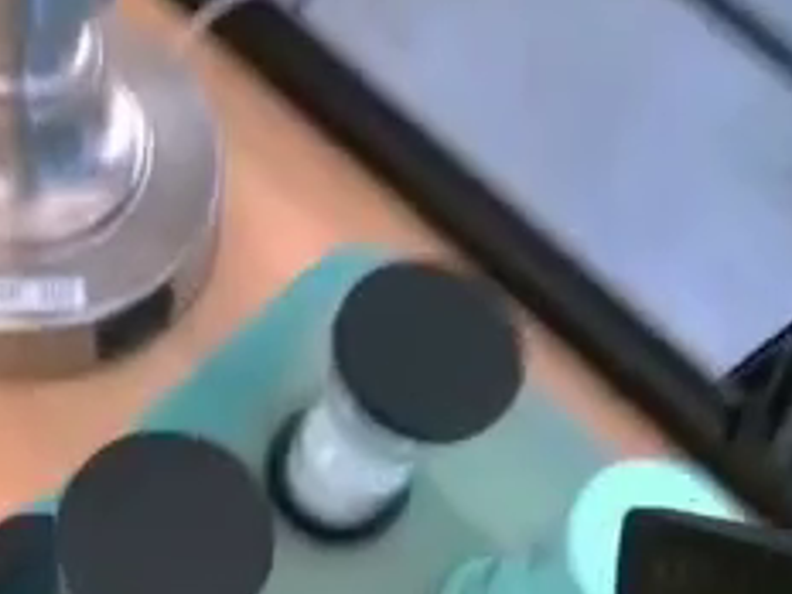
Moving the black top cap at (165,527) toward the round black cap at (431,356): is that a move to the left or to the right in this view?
right
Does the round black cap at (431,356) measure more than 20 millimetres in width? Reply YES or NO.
YES
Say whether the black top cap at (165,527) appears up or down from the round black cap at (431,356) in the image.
down
